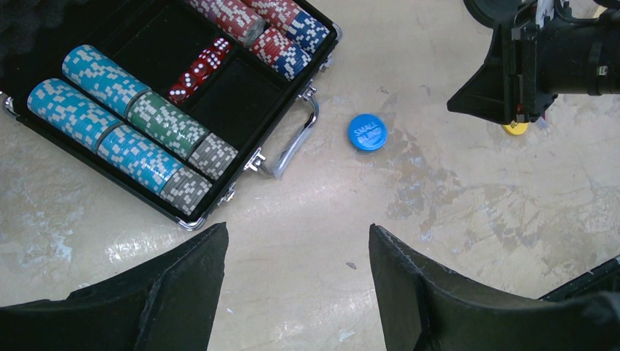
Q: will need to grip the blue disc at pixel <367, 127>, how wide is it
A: 49 mm.
